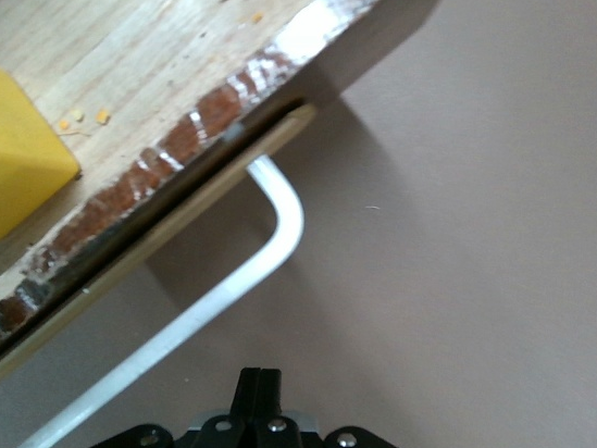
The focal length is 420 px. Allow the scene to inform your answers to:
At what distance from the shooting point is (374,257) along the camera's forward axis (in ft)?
0.915

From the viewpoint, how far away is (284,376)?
28.5 centimetres

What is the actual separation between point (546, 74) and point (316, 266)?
0.618 feet

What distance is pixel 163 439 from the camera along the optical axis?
109 millimetres

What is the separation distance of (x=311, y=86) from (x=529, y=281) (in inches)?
8.84

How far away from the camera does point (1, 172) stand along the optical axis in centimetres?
12.8

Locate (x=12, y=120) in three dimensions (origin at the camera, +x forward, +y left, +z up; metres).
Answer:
(0.142, 0.098, 0.036)

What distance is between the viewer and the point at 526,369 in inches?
10.83

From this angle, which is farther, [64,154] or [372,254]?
[372,254]

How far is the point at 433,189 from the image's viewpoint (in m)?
0.275

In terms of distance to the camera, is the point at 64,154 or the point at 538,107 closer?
the point at 64,154

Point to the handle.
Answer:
[288,214]

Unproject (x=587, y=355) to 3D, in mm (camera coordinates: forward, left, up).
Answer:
(273, -187, -85)

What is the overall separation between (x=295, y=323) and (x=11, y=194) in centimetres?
18.8

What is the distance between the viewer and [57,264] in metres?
0.100

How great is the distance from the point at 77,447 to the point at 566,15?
0.439 m

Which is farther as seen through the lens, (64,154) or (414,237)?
(414,237)

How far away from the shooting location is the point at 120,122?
0.166 meters
